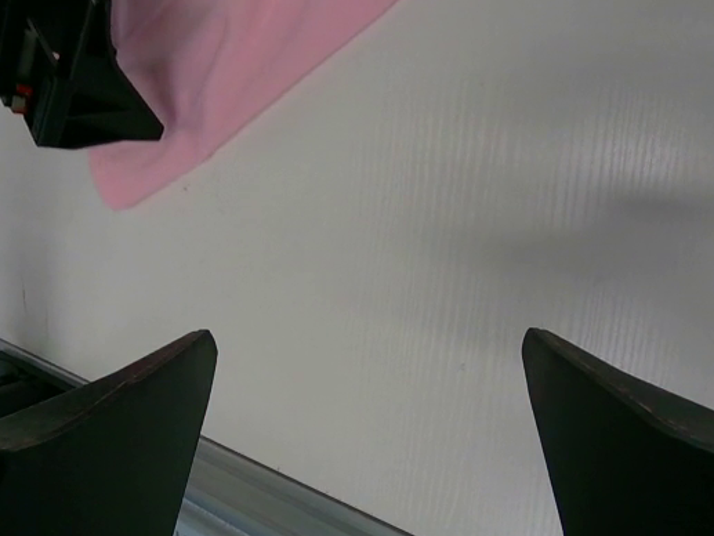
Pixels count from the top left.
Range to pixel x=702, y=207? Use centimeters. Approximately 23.2 cm
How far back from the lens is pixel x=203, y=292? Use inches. Approximately 16.4 in
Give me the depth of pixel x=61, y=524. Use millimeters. Approximately 78 mm
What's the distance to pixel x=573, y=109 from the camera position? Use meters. Approximately 0.253 m
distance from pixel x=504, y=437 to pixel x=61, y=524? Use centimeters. Approximately 26.0 cm
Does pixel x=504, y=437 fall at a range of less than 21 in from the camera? Yes
